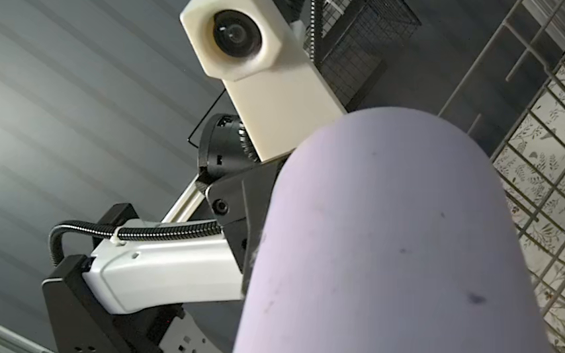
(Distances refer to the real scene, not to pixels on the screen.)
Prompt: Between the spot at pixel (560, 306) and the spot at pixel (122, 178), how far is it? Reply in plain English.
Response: The spot at pixel (122, 178) and the spot at pixel (560, 306) sit about 688 millimeters from each other.

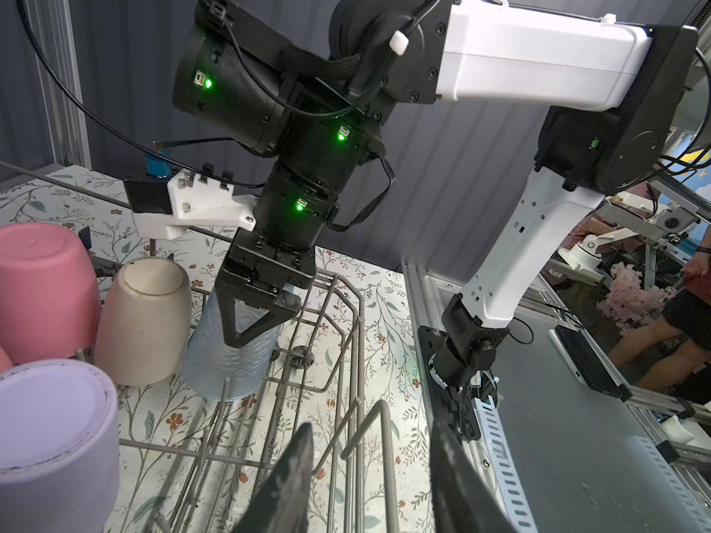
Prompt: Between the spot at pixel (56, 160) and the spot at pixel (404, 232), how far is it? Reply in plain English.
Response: The spot at pixel (404, 232) and the spot at pixel (56, 160) sit about 722 millimeters from each other.

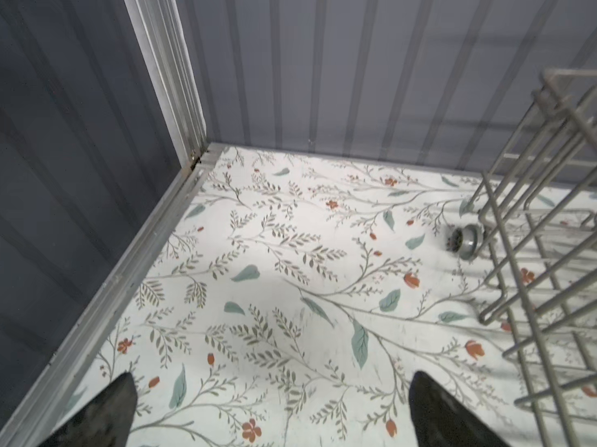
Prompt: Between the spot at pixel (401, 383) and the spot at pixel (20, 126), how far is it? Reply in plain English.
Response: The spot at pixel (20, 126) and the spot at pixel (401, 383) sit about 387 millimeters from each other.

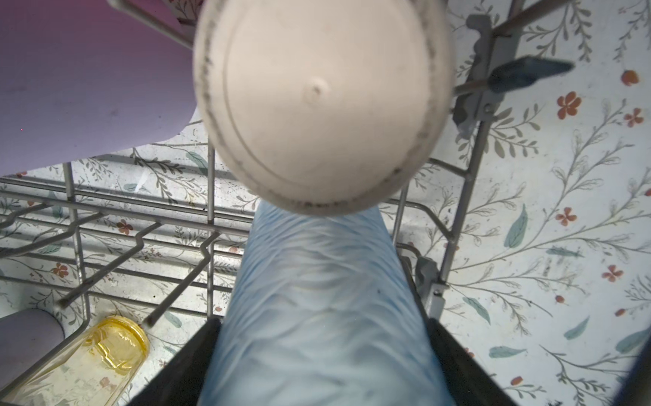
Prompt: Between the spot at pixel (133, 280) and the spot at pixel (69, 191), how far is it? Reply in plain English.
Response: The spot at pixel (69, 191) and the spot at pixel (133, 280) sit about 93 millimeters from each other.

